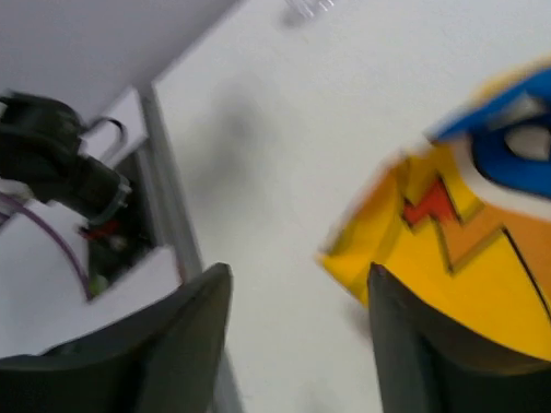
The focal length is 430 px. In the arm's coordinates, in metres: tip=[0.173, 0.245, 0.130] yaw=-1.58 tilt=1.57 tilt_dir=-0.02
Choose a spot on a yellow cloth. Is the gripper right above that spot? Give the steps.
Yellow cloth: pixel (520, 225)
Going straight down, the gripper lands at: (413, 376)
Offset right in the image: about 0.074 m
Offset up in the image: about 0.033 m
Image right, in the arm's axes = (cos(yaw), sin(yaw)) = (cos(-1.58), sin(-1.58)) = (-0.009, -1.000)
Image up, in the arm's axes = (-sin(yaw), cos(yaw)) = (1.000, -0.009)
Move = offset right * image right + offset up * image up = 0.074 * (-0.009, -1.000) + 0.033 * (1.000, -0.009) = (0.032, -0.074) m
Goal = tip + move = (0.173, 0.245) + (0.032, -0.074) = (0.205, 0.171) m
Length of the move = sqrt(0.032^2 + (-0.074)^2) = 0.081 m
Lined up (within 0.02 m)? 0.081 >= 0.02, so no
